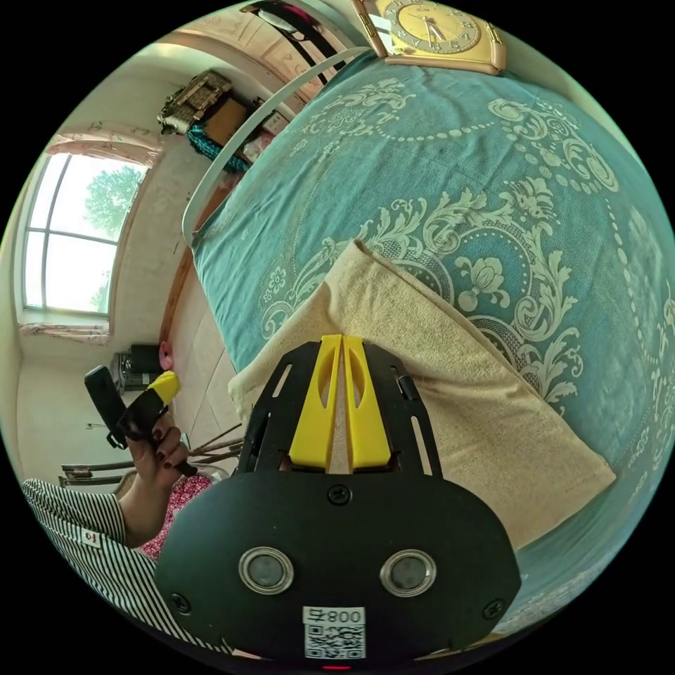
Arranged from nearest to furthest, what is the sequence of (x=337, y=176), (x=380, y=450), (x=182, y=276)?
(x=380, y=450) → (x=337, y=176) → (x=182, y=276)

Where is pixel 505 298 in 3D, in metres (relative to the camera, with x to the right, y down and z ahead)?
(0.159, -0.046, 0.147)

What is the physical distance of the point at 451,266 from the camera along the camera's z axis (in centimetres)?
17.5

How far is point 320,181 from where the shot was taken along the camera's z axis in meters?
0.268

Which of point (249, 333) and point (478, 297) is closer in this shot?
point (478, 297)

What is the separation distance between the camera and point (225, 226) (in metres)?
0.419

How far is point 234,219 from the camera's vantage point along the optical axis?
39.9 centimetres

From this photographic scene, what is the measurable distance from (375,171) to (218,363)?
6.353 feet

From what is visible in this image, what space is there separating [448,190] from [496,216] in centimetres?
6.5

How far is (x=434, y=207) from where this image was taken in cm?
18.1

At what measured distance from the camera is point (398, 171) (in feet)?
0.661

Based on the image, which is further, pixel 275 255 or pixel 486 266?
pixel 275 255

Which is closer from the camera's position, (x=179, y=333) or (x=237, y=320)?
(x=237, y=320)

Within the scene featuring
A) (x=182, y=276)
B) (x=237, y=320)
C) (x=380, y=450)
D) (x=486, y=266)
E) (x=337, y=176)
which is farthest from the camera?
(x=182, y=276)

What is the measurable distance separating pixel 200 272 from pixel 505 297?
0.663m

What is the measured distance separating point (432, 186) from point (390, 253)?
108 mm

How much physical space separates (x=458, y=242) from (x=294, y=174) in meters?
0.347

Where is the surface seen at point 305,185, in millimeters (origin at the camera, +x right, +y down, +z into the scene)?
(-62, -287, 285)

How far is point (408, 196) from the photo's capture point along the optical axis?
19.7 centimetres

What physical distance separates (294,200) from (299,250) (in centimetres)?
12.0

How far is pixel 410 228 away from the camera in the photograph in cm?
19.7

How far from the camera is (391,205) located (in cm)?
20.8

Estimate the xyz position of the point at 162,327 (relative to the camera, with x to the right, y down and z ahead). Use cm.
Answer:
(-301.9, -32.1, 254.3)
